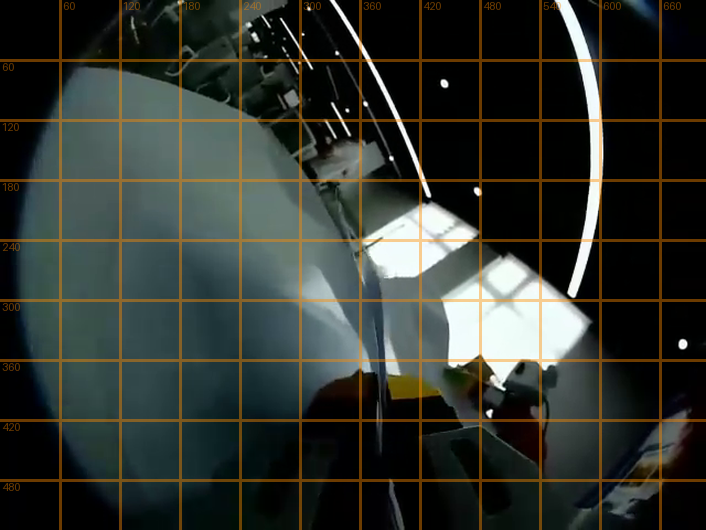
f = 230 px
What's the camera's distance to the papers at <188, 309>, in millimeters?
91
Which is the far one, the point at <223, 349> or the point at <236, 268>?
point at <236, 268>
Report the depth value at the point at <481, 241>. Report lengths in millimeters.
3596
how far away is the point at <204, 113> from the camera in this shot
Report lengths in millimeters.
212
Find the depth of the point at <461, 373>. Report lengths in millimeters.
310
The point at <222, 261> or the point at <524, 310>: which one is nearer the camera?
point at <222, 261>
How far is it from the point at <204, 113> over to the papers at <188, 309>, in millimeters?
308
